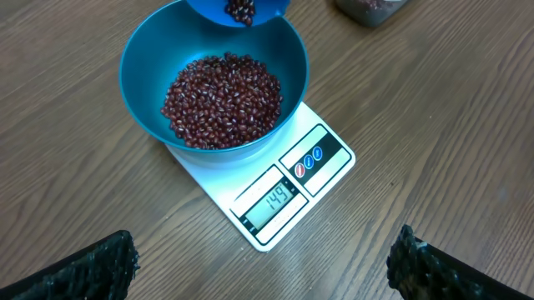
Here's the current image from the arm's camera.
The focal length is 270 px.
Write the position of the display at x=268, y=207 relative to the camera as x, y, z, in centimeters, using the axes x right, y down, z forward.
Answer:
[0.0, 5.9, 28.6]
